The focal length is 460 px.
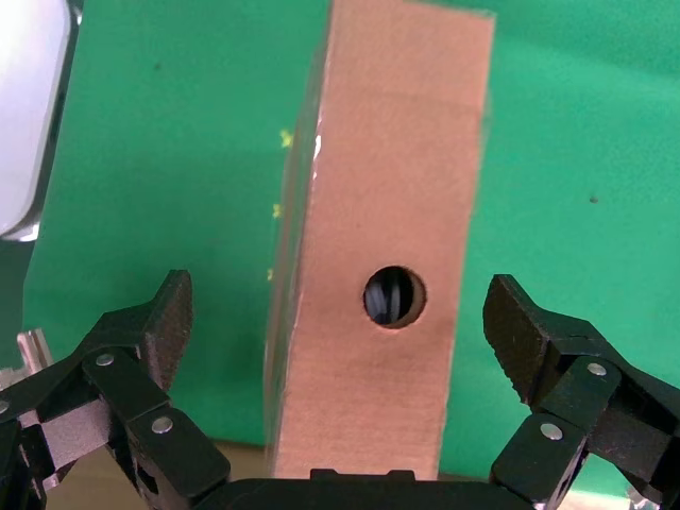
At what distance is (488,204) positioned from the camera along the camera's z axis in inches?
15.95

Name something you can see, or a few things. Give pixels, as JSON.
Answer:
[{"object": "small brown taped cardboard box", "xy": [385, 244]}]

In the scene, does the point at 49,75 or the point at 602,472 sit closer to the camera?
the point at 602,472

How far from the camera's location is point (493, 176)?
0.405m

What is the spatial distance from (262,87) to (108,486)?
0.315 metres

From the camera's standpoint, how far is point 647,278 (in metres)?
0.421

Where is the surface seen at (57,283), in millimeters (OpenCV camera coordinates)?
(-231, 23, 364)

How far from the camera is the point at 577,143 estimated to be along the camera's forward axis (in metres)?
0.411

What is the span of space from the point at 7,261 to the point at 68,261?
758mm

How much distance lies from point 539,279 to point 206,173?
0.298 meters

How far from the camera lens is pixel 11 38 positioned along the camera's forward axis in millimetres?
634

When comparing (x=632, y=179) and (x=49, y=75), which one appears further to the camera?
(x=49, y=75)

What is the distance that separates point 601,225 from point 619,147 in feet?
0.229

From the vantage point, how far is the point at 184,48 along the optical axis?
14.59 inches

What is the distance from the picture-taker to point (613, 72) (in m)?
0.413

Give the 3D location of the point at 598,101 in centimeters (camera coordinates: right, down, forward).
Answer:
(22.2, -13.2, 41.2)

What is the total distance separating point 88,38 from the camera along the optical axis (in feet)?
1.186
